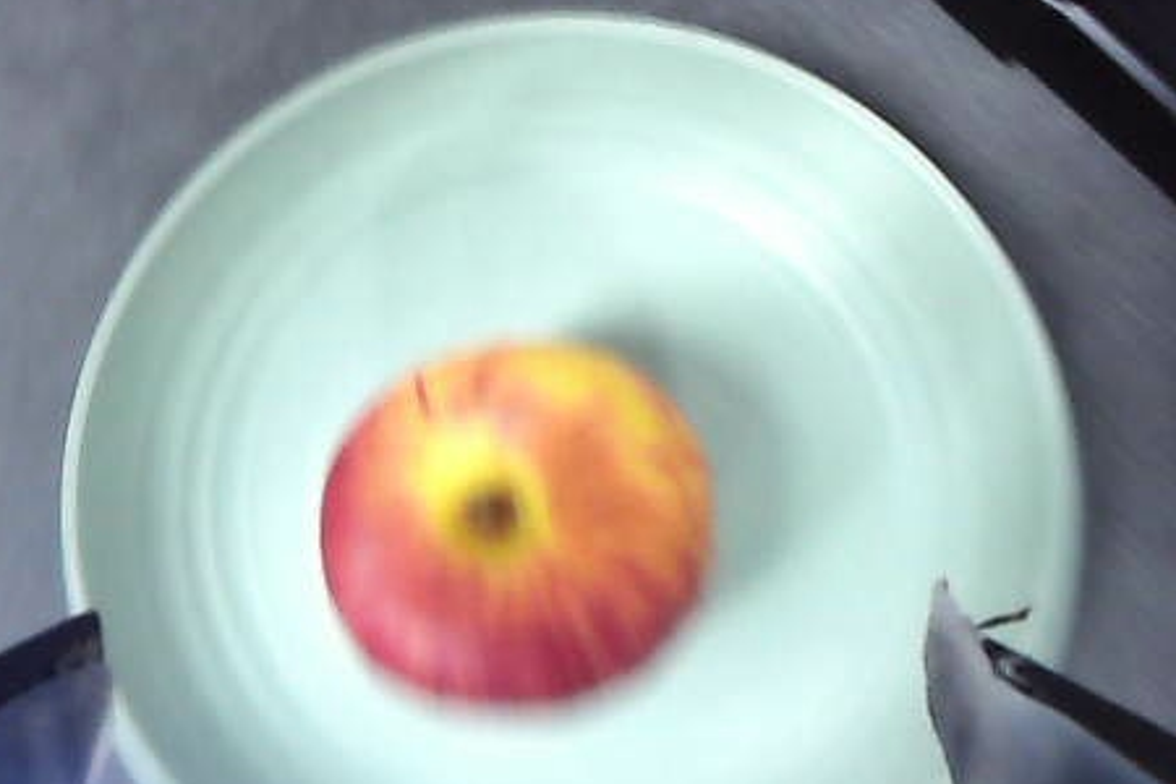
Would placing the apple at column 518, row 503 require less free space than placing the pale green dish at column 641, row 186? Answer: Yes.
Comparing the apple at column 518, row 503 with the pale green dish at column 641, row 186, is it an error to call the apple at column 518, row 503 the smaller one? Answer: No.
